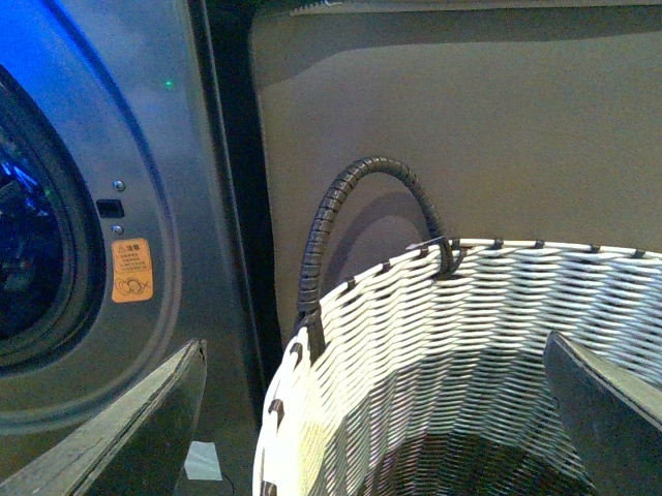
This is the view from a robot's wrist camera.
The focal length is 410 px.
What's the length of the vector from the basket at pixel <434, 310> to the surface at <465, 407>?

0.148 m

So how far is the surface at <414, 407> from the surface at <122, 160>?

0.343 m

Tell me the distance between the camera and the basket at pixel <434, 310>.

0.345 m

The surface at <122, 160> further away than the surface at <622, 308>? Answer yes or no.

no

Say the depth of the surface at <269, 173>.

0.317 m

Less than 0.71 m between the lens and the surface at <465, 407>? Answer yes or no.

yes

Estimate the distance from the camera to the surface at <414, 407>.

0.413 m

